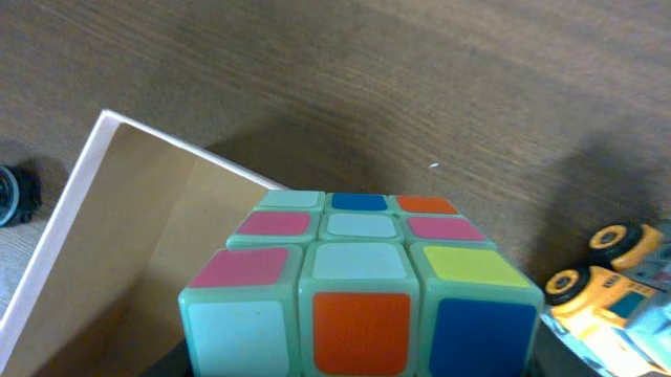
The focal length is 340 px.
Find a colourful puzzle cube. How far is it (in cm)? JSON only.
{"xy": [480, 297], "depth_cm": 5.9}
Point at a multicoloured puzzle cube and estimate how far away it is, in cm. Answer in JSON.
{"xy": [409, 303], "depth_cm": 6.0}
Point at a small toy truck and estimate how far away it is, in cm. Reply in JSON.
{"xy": [609, 297], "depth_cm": 19.2}
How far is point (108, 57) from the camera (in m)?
0.284
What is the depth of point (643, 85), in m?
0.247
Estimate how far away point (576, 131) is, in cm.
24.9
